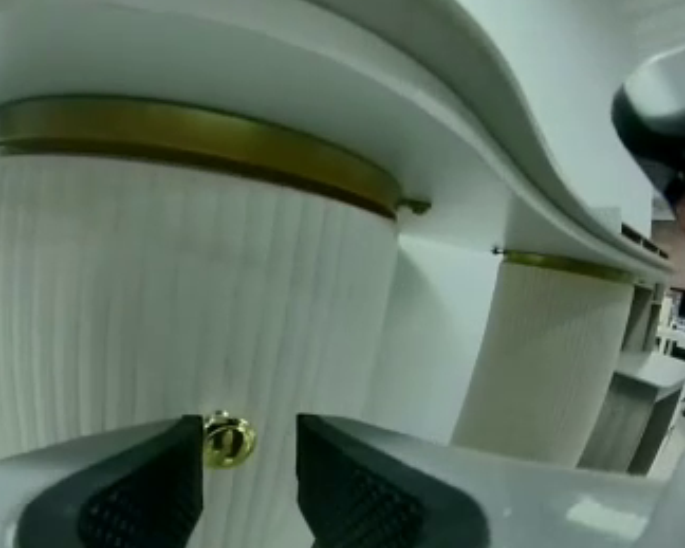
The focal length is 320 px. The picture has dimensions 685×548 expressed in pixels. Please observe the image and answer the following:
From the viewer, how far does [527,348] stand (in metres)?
0.564

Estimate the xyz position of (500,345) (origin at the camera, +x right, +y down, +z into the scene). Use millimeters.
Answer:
(307, 138, 609)

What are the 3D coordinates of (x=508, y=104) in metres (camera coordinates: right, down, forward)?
(0.075, -0.071, 0.127)

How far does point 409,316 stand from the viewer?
0.873 metres

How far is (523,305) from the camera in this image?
22.84 inches

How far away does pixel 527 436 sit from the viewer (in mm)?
560

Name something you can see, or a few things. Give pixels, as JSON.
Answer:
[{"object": "brass band", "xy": [204, 142]}, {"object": "small brass knob", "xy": [225, 441]}]

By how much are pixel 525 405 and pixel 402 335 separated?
0.367m

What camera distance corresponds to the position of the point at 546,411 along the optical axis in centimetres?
54.1

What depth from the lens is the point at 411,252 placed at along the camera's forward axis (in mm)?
838

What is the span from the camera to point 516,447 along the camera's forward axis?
0.571 metres

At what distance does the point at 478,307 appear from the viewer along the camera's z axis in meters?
0.960
